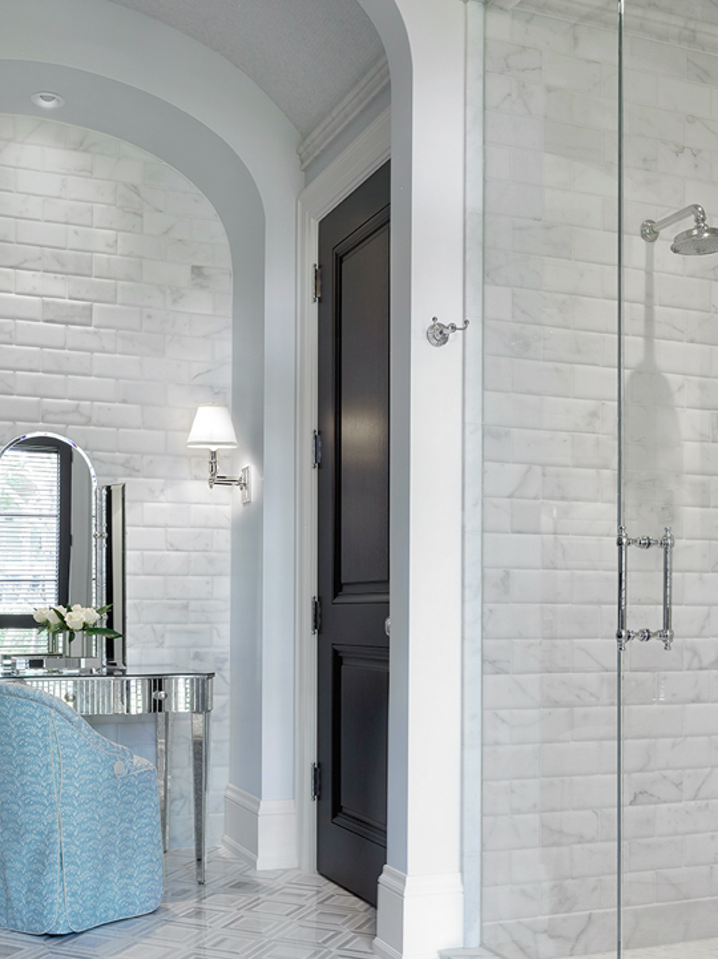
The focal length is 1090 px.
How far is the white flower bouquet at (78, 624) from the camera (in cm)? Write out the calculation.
Edge pixels: (38, 625), (123, 633)
Actual size ≈ 32.2 cm
Apparent size = sqrt((123 - 38)^2 + (633 - 625)^2) = 85 px
Distance = focal length * actual size / apparent size = 1090 * 32.2 / 85 = 412.9 cm
